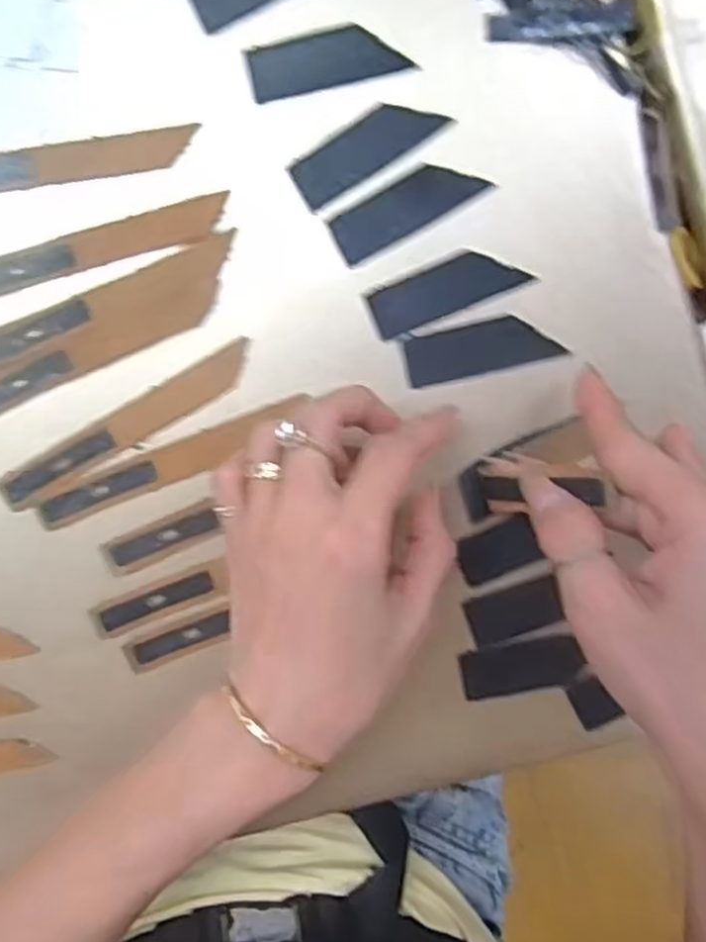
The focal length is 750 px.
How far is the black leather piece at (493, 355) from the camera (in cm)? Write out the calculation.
Edges: (409, 383), (564, 348)
Actual size ≈ 6.7 cm
Size in pixels = √((564 − 409)² + (383 − 348)²) = 159 px
Distance = focal length × actual size ÷ size in pixels = 750 × 6.7 ÷ 159 = 31.6 cm
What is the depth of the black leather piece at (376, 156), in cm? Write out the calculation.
Edges: (308, 207), (445, 116)
Actual size ≈ 6.7 cm
Size in pixels = √((445 − 308)² + (207 − 116)²) = 164 px
Distance = focal length × actual size ÷ size in pixels = 750 × 6.7 ÷ 164 = 30.6 cm
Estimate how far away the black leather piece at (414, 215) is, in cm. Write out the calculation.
Edges: (341, 256), (480, 178)
Actual size ≈ 6.5 cm
Size in pixels = √((480 − 341)² + (256 − 178)²) = 159 px
Distance = focal length × actual size ÷ size in pixels = 750 × 6.5 ÷ 159 = 30.7 cm
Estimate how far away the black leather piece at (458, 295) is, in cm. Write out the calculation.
Edges: (380, 337), (530, 274)
Actual size ≈ 6.8 cm
Size in pixels = √((530 − 380)² + (337 − 274)²) = 163 px
Distance = focal length × actual size ÷ size in pixels = 750 × 6.8 ÷ 163 = 31.3 cm
